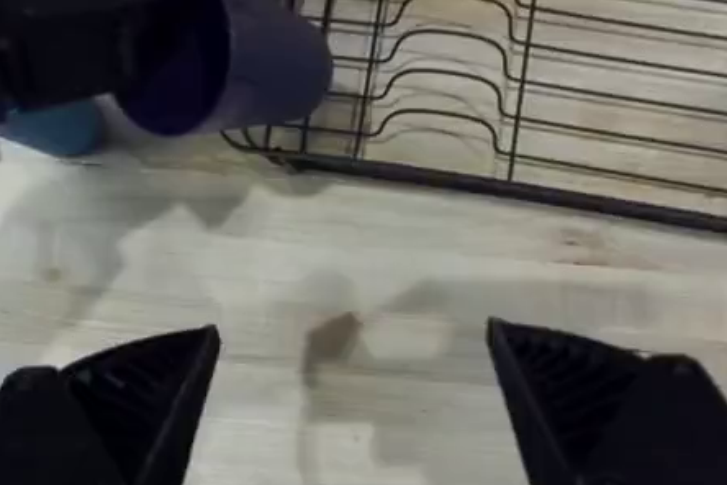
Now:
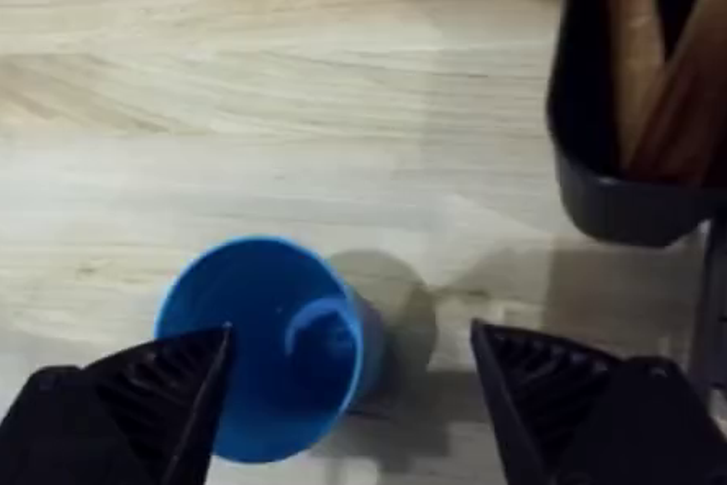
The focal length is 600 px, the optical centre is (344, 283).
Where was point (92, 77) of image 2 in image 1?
out of view
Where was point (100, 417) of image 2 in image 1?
on the gripper
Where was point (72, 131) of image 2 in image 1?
out of view
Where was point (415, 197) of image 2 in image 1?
hidden
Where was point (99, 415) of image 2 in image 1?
on the gripper
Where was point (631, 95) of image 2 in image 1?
out of view
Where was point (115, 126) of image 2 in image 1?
out of view
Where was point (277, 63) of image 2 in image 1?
out of view
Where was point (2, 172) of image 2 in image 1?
out of view
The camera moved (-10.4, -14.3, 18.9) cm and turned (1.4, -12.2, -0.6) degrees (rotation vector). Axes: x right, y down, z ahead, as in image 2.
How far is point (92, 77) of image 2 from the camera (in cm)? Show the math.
In image 1: out of view, so can't triangulate
Depth ≈ 35.9 cm
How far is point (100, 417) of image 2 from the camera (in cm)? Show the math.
In image 1: it moves with the camera, so can't triangulate
Depth ≈ 13.6 cm
